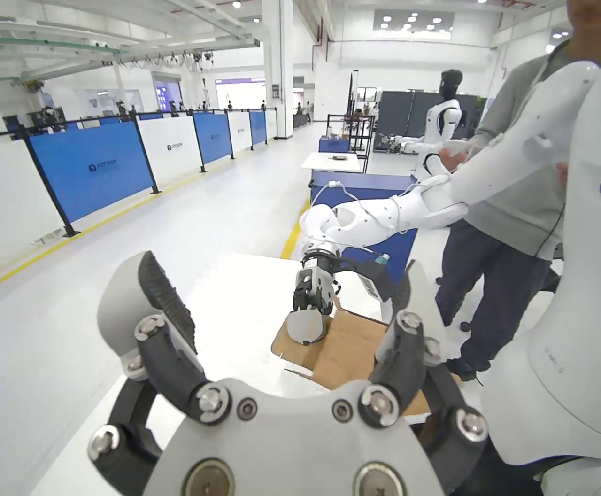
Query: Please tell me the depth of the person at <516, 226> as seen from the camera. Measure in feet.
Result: approximately 2.3ft
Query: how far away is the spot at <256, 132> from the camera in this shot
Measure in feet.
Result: approximately 19.8ft
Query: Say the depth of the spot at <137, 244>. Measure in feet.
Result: approximately 7.3ft
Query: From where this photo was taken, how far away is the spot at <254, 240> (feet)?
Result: approximately 7.5ft
